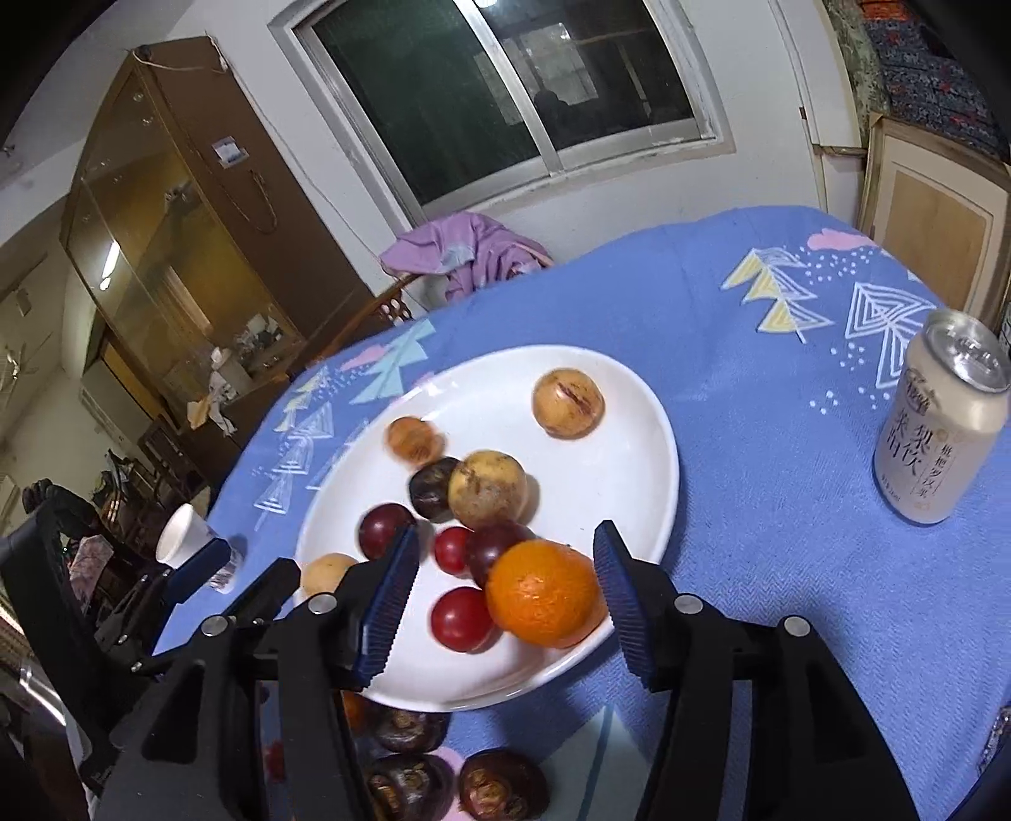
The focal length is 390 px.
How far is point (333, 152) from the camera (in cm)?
97.8
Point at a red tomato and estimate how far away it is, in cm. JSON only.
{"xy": [459, 617], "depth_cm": 16.2}
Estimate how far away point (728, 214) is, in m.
0.36
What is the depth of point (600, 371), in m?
0.24
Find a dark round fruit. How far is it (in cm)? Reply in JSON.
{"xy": [433, 487], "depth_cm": 24.1}
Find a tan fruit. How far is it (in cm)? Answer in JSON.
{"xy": [568, 402], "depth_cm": 22.9}
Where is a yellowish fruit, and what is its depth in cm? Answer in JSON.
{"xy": [488, 487], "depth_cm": 20.0}
